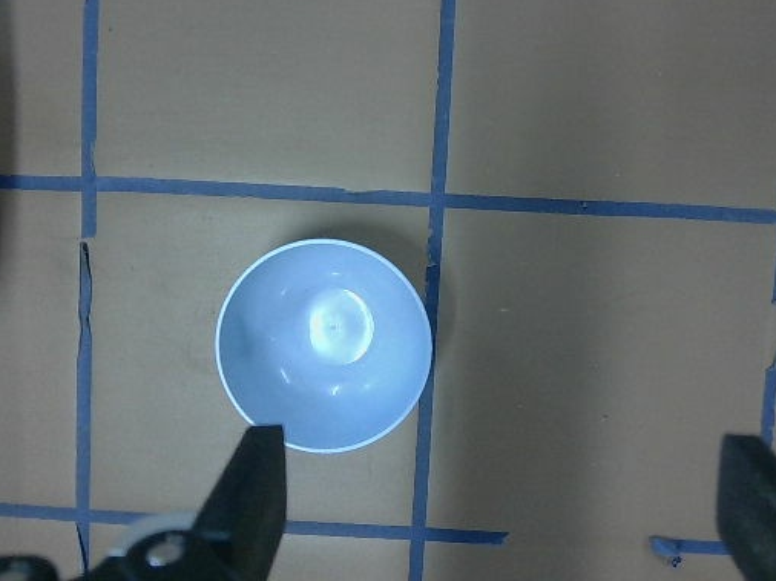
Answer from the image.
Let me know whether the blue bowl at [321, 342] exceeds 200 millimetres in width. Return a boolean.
False
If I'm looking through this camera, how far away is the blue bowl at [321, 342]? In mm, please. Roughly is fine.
502 millimetres.
